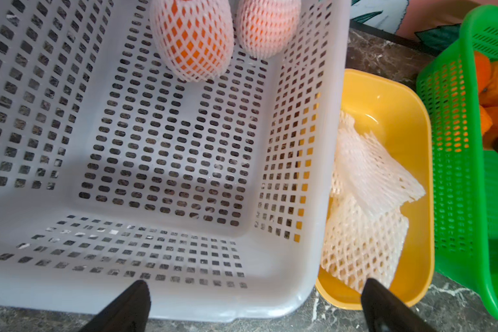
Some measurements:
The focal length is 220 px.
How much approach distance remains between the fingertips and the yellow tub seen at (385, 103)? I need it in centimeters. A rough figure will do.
About 24cm.

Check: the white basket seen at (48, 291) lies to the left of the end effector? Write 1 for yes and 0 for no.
1

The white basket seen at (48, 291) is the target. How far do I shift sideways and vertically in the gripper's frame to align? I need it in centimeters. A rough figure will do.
12cm left and 3cm down.

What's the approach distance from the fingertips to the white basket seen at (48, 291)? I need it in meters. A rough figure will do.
About 0.02m.

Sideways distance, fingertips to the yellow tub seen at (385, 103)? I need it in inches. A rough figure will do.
7in right.

